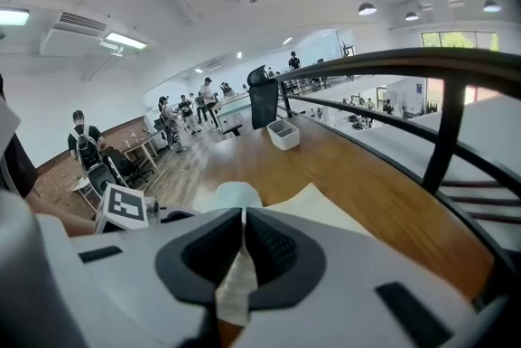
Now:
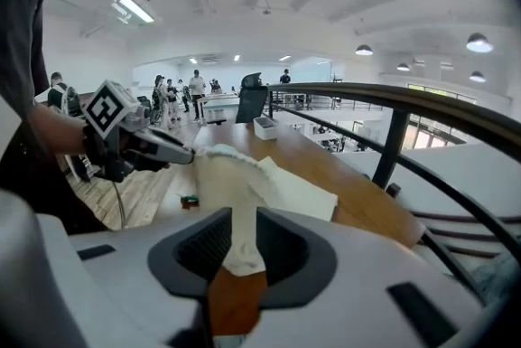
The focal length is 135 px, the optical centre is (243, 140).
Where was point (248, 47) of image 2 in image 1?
[247, 41]
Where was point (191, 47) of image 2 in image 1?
[192, 58]
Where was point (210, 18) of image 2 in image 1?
[200, 25]
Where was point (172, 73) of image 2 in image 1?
[182, 88]
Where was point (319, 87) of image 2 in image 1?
[336, 66]
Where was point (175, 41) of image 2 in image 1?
[174, 57]
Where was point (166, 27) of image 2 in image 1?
[162, 47]
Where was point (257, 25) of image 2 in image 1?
[249, 16]
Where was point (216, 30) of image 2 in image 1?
[209, 34]
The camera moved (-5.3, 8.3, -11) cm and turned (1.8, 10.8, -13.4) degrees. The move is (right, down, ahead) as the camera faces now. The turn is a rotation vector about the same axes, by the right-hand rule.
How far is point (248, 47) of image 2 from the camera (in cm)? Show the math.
Same point in image 1: (247, 41)
Lens distortion: too large to triangulate
Depth by eye ≈ 368.9 cm
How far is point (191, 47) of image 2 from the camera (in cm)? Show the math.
Same point in image 1: (192, 58)
Lens distortion: too large to triangulate
Depth by eye ≈ 347.8 cm
